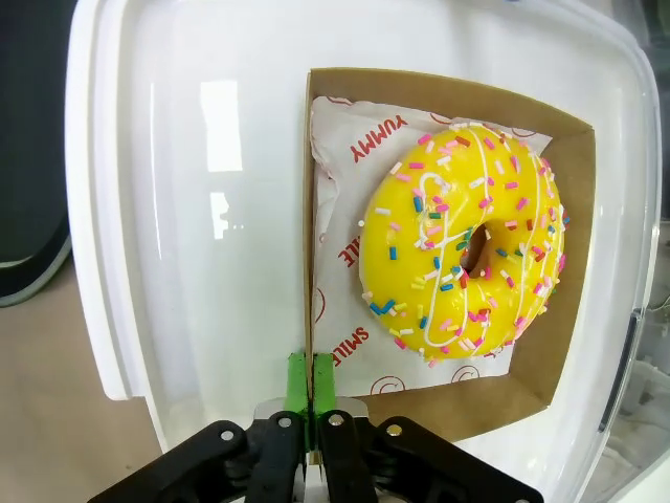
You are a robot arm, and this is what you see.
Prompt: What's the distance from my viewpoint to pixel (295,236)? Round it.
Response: 15 cm.

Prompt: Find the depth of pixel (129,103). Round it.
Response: Depth: 13 cm.

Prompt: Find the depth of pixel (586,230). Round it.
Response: 15 cm or so.

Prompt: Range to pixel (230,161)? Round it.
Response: Close to 14 cm.

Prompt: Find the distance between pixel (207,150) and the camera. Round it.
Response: About 14 cm from the camera.

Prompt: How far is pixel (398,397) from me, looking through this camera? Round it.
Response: It's 17 cm away.

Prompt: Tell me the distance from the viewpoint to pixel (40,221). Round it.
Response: It's 14 cm away.

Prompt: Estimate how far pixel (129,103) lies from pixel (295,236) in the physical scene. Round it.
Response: 9 cm

